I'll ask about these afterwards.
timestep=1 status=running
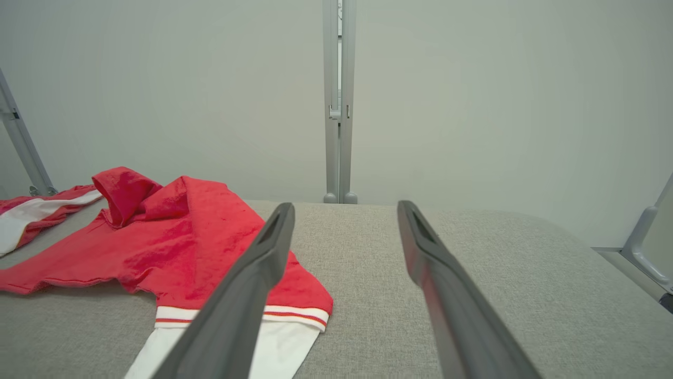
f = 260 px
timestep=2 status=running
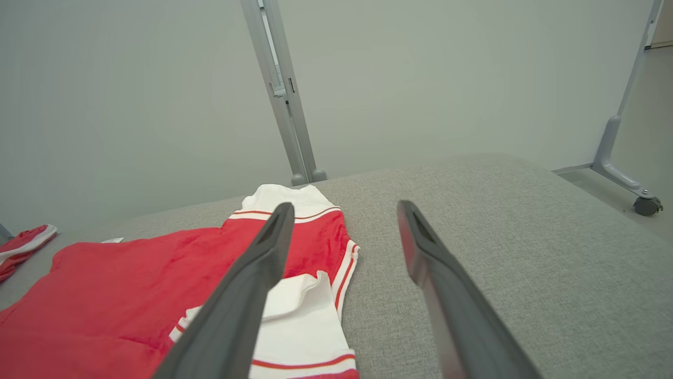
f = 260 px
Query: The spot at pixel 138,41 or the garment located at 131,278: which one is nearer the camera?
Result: garment located at 131,278
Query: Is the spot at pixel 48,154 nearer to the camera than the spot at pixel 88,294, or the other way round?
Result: spot at pixel 88,294
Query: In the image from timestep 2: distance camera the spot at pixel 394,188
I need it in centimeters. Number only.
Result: 39.7
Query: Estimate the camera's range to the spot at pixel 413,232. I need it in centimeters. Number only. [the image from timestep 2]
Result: 8.8
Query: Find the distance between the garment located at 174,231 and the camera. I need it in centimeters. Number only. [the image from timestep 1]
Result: 33.2
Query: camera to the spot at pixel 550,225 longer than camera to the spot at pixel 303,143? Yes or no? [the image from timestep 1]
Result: No
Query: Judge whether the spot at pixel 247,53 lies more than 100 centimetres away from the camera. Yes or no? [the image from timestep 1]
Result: No
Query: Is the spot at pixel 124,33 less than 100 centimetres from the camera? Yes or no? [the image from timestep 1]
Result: Yes
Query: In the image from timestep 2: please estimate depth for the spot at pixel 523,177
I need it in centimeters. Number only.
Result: 37.8
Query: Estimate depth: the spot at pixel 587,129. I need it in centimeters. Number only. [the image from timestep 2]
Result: 80.5
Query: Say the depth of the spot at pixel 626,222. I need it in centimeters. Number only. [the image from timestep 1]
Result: 79.9
